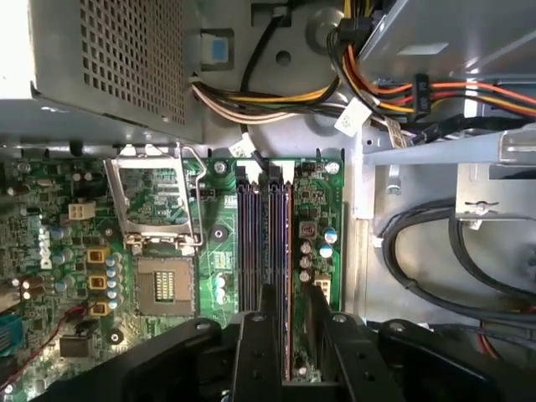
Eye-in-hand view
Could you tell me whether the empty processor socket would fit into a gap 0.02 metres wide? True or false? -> false
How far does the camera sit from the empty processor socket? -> Roughly 0.223 metres.
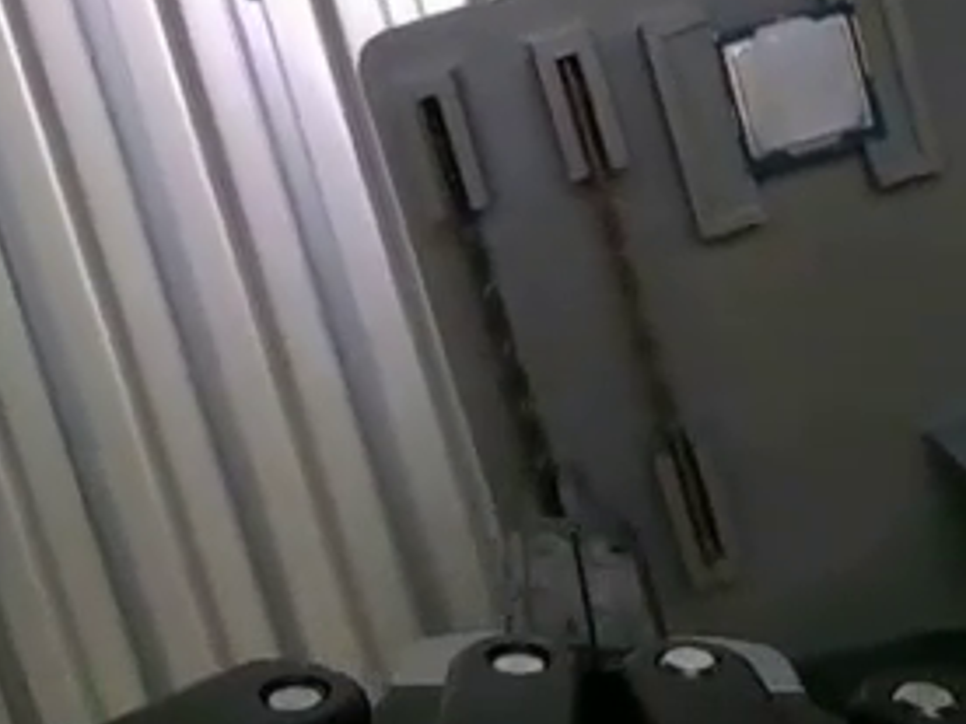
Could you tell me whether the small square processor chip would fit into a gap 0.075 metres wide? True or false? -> true
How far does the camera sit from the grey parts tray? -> Roughly 0.365 metres.
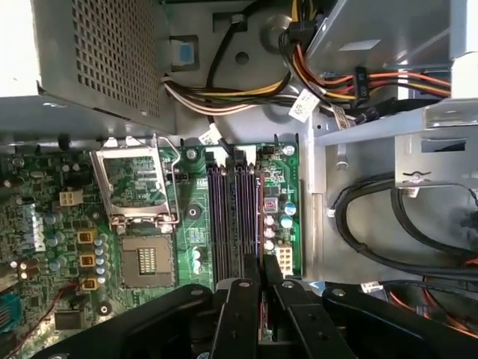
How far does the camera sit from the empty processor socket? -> Roughly 0.225 metres.
